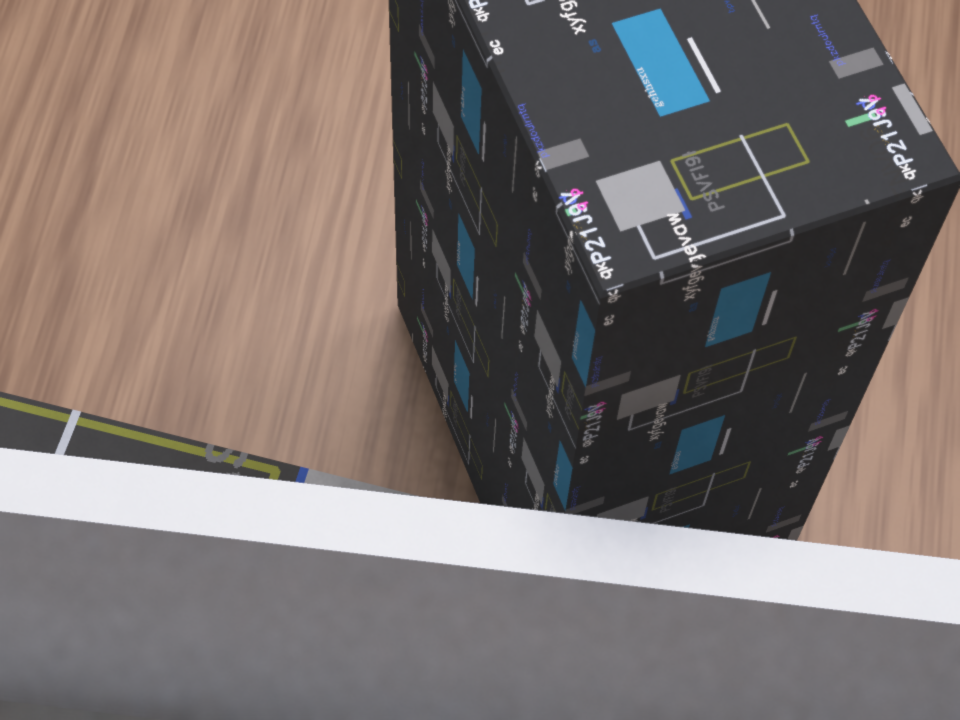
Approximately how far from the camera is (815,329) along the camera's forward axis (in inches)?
13.08

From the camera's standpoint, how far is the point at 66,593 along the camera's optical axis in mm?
355

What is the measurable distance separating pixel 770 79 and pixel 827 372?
6.8cm

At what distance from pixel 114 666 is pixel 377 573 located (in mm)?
93

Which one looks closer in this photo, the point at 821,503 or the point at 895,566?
the point at 895,566

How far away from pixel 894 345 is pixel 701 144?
19.3 centimetres

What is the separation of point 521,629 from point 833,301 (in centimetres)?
8.3

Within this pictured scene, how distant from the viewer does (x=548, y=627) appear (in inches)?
13.42

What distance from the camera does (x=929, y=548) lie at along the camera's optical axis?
0.453m

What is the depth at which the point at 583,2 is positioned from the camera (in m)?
0.315

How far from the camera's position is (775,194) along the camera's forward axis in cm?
29.8

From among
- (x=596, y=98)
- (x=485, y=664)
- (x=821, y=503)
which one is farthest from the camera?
(x=821, y=503)

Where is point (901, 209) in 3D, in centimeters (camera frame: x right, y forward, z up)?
(6.8, 30.2, 2.4)

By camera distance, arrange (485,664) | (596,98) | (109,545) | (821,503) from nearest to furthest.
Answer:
1. (596,98)
2. (109,545)
3. (485,664)
4. (821,503)

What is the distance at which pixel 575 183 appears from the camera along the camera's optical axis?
29.8 cm

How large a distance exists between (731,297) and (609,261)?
0.027m

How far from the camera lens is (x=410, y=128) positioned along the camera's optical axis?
0.390 metres

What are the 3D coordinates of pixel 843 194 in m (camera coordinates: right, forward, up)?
(0.058, 0.299, 0.026)

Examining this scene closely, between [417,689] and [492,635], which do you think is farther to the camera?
[417,689]

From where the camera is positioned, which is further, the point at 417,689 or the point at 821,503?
the point at 821,503

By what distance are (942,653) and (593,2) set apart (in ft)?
0.424

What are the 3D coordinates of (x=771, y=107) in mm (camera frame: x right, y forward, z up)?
(48, 306, 41)

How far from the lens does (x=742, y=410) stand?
353mm
